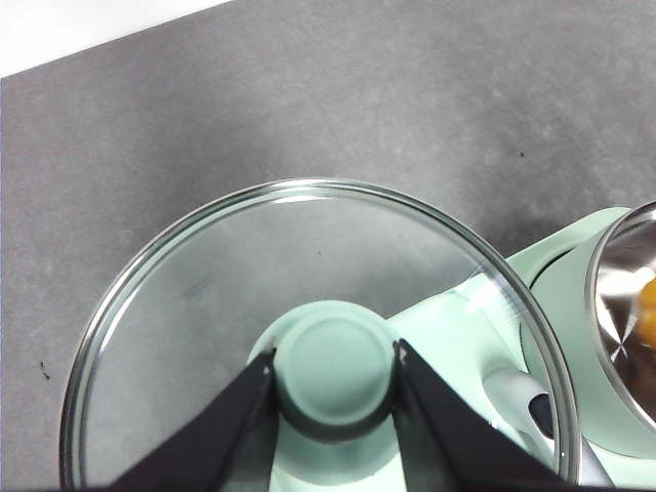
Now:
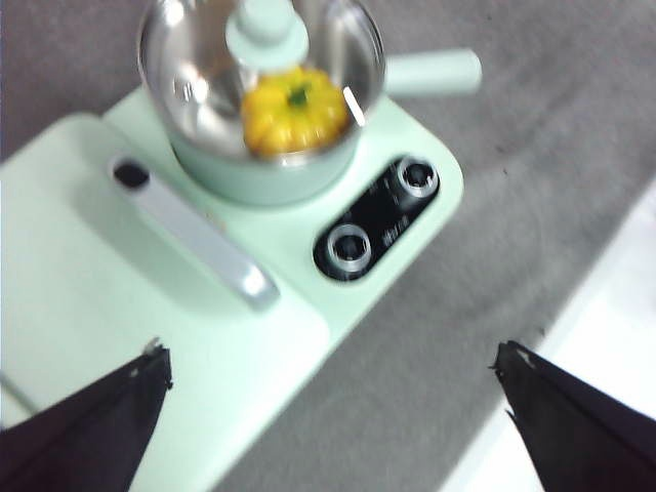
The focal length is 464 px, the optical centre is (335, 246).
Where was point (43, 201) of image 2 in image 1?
hidden
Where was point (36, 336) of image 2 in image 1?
out of view
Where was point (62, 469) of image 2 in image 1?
on the gripper
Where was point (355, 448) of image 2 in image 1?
out of view
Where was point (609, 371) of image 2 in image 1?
out of view
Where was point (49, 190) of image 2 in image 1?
hidden
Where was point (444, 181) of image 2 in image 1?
out of view
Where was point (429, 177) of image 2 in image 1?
out of view
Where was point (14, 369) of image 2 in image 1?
out of view
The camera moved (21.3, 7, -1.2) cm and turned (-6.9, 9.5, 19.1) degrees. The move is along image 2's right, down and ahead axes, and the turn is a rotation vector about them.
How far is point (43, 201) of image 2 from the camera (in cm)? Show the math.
In image 1: hidden, so can't triangulate
Depth: about 31.4 cm
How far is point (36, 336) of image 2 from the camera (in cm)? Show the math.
In image 1: out of view, so can't triangulate
Depth: about 29.4 cm
